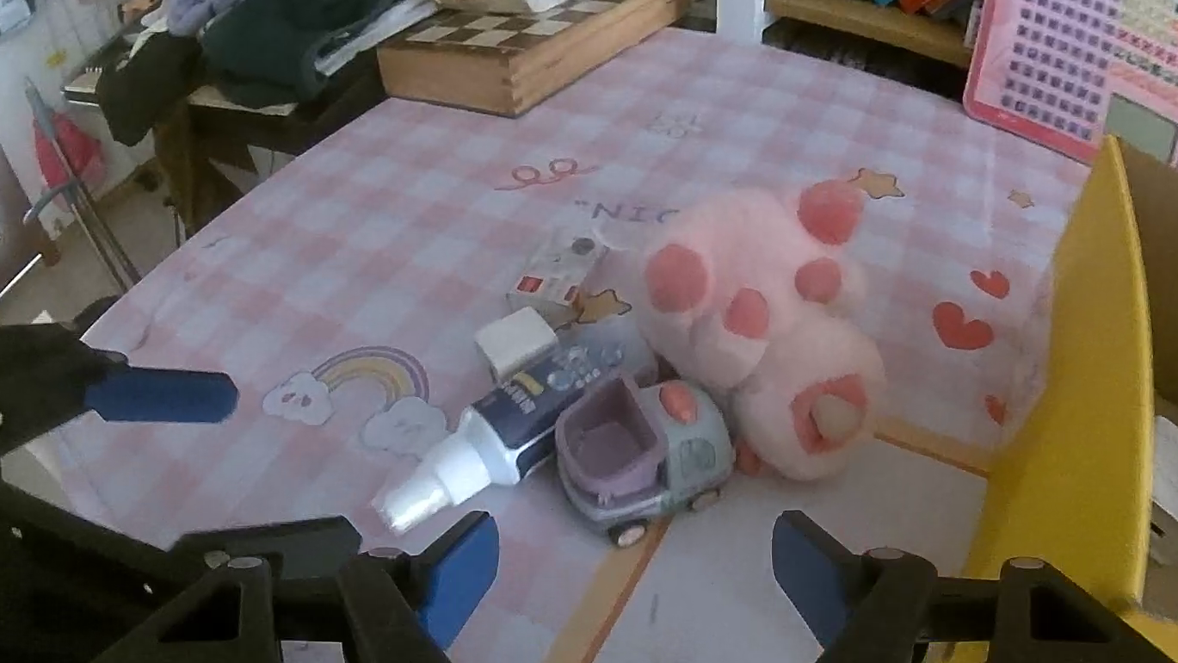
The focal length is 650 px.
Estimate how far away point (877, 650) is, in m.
0.067
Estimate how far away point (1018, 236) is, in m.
0.341
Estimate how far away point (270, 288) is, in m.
0.328
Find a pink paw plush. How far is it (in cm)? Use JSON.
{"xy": [749, 284], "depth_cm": 20.5}
